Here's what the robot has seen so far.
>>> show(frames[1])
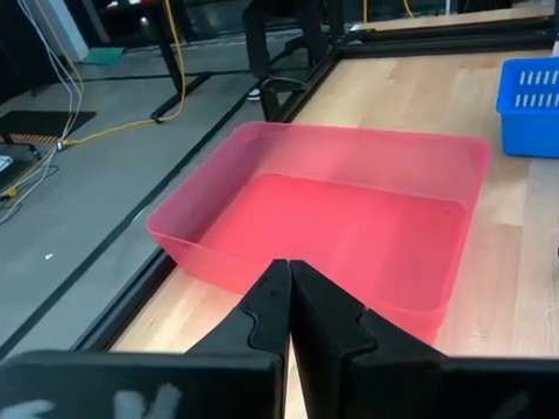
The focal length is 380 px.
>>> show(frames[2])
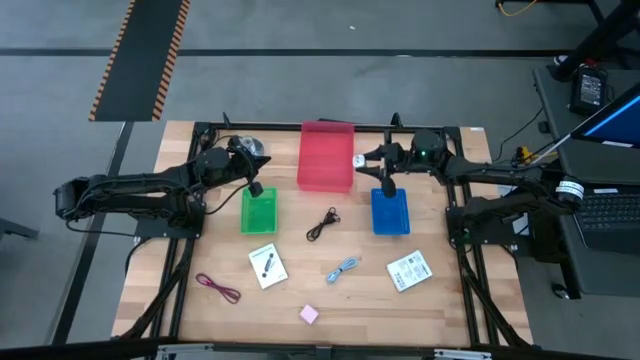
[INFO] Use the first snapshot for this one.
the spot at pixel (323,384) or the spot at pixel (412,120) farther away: The spot at pixel (412,120)
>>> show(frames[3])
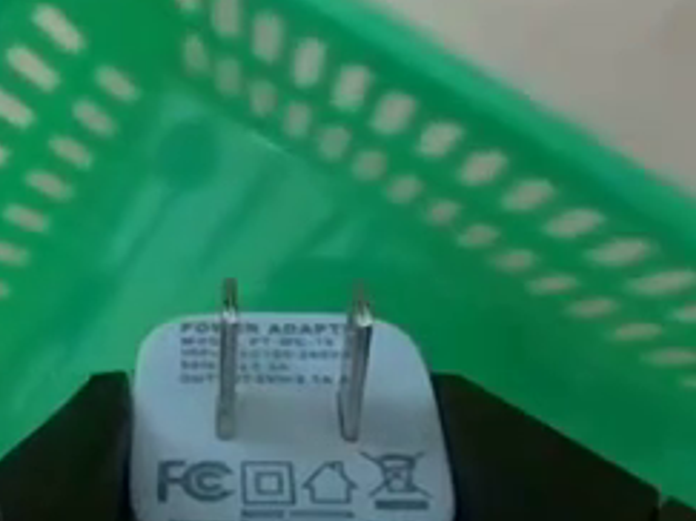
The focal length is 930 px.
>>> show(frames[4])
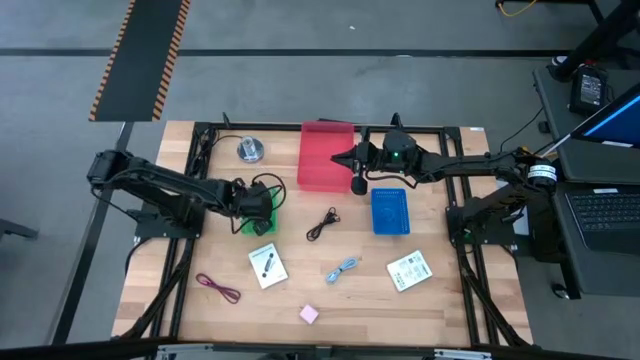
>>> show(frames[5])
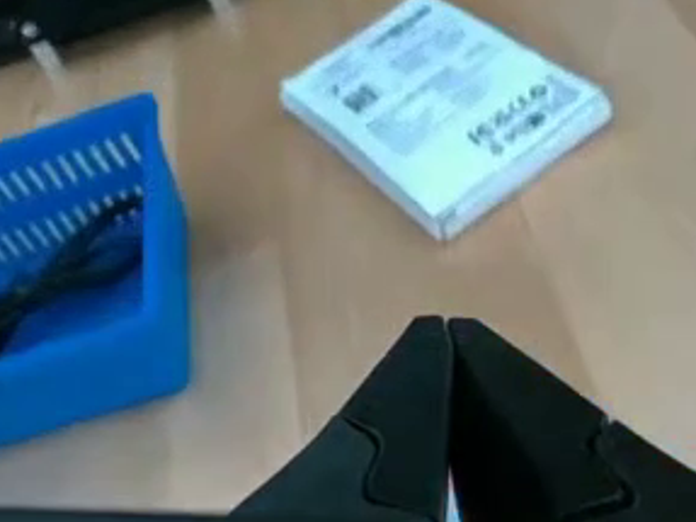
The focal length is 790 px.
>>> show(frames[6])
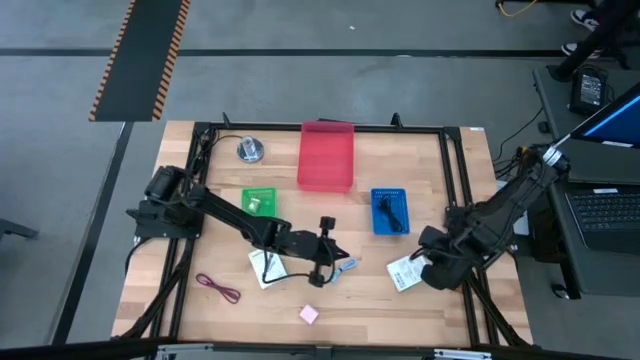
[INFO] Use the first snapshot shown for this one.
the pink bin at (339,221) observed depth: 14.9 in
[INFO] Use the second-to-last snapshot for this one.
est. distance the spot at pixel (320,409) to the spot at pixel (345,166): 4.4 in
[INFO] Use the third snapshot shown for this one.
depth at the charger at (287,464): 3.5 in
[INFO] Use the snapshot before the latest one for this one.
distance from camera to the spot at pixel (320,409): 10.4 in
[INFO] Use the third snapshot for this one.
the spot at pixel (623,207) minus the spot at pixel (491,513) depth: 1.5 in
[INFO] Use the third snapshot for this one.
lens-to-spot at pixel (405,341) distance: 4.1 in
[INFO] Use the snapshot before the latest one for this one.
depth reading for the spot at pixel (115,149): 12.4 in
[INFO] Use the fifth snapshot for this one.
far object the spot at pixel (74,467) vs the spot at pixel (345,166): The spot at pixel (345,166)
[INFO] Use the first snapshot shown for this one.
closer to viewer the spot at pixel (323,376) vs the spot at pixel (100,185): The spot at pixel (323,376)
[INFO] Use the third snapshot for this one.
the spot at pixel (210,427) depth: 3.5 in
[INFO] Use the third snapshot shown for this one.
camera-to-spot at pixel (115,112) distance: 6.3 in
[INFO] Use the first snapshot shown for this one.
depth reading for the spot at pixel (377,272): 12.7 in
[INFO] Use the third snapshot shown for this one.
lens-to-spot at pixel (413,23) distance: 6.8 in
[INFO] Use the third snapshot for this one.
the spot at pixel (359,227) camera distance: 6.6 in
